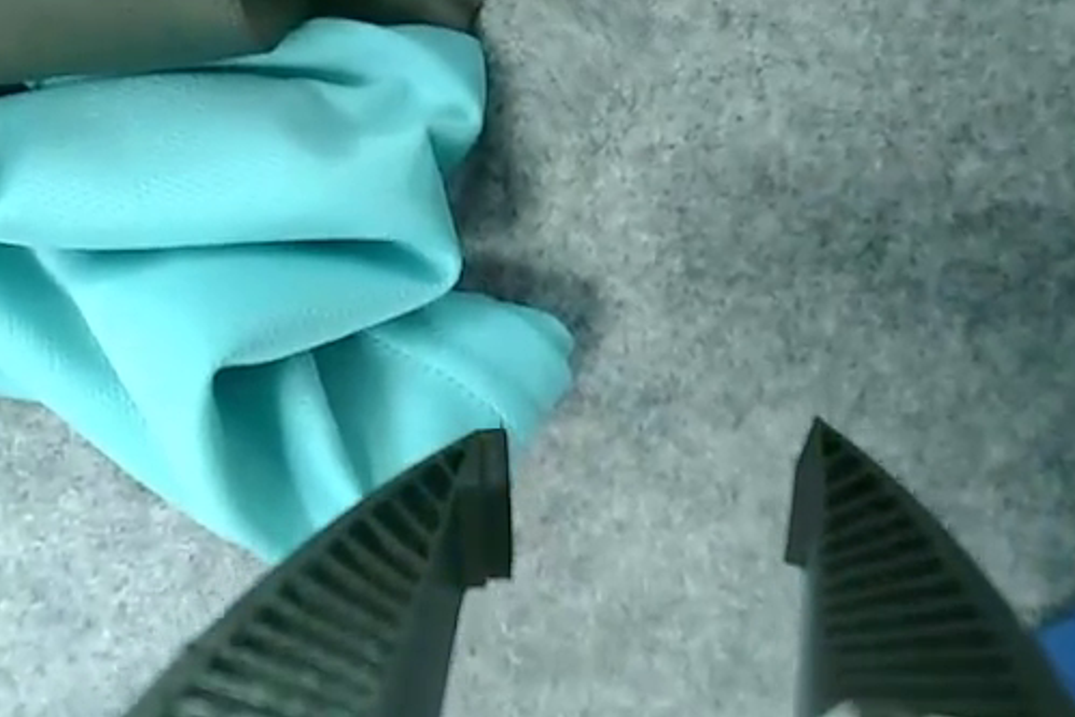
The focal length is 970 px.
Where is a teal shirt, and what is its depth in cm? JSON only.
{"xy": [203, 259], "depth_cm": 16.6}
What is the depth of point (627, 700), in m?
0.20
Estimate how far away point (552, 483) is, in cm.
20.2
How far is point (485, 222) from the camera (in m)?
0.20
